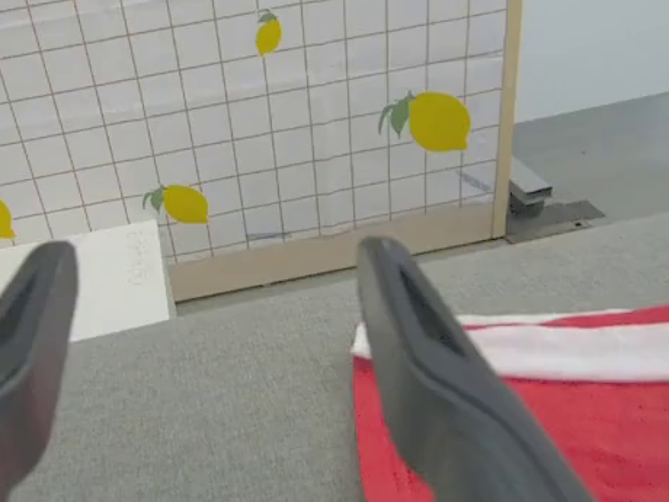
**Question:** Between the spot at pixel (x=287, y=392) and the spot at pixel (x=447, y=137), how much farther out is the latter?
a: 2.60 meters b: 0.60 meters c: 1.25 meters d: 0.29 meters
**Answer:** b

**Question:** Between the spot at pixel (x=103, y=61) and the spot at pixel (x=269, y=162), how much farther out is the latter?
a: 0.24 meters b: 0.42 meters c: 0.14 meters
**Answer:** c

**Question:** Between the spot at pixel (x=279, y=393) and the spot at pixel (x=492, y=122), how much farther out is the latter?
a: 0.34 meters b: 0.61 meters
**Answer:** b

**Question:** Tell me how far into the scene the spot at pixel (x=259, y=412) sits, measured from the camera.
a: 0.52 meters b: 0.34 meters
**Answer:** b

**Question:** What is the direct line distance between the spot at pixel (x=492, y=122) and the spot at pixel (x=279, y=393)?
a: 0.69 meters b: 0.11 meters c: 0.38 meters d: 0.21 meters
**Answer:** a

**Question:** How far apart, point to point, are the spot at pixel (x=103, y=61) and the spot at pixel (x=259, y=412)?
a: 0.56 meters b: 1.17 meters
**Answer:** a

